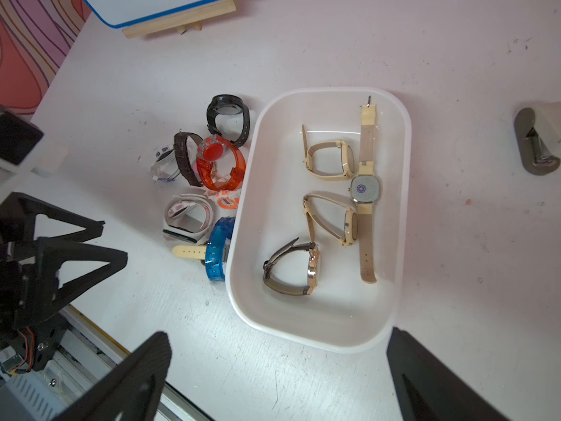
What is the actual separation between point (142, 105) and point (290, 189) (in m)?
0.32

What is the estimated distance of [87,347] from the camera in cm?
33.6

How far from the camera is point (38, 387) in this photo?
33.6 cm

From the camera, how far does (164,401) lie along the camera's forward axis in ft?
0.96

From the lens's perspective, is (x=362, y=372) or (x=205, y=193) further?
(x=205, y=193)

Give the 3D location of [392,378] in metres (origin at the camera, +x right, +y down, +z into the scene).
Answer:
(0.047, 0.066, 0.099)

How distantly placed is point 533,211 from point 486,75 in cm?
16.3

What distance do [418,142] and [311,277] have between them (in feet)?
0.67

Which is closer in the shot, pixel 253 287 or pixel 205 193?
pixel 253 287

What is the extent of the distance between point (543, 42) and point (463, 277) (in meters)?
0.29

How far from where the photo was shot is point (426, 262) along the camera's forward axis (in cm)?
25.6

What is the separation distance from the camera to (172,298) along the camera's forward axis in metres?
0.32

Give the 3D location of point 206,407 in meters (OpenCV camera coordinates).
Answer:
(-0.087, 0.217, 0.279)

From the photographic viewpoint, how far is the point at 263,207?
30.2 cm

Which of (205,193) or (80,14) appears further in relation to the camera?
(80,14)

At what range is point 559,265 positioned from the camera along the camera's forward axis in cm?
22.7

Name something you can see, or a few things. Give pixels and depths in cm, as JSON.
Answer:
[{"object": "orange watch", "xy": [211, 152], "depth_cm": 32.8}, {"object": "brown-strapped watch", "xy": [185, 156], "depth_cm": 30.8}, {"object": "black watch", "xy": [228, 109], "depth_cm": 36.0}, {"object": "cream watch", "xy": [345, 159], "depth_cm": 27.2}, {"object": "beige watch", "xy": [364, 189], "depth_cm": 28.3}, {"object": "blue watch", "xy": [216, 251], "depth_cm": 25.8}]

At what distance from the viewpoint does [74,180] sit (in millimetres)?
425
